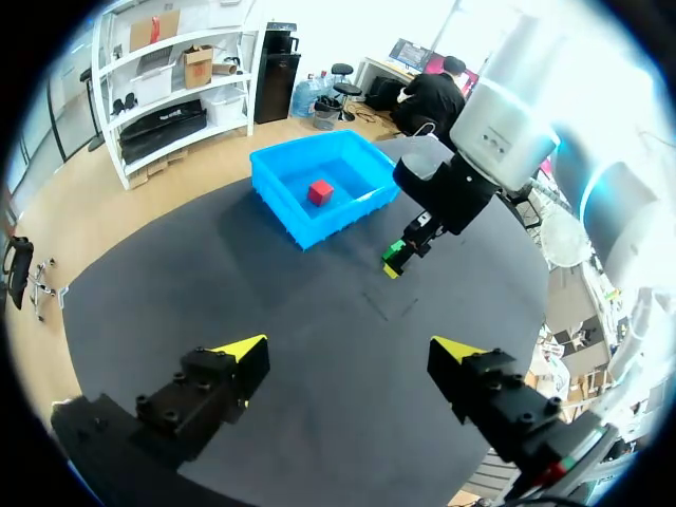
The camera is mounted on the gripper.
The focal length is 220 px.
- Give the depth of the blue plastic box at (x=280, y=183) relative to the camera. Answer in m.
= 0.274
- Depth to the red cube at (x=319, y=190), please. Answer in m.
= 0.340
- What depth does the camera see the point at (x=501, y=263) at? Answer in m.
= 0.459
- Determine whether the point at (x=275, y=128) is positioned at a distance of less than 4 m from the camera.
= yes
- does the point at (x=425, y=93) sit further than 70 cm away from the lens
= yes
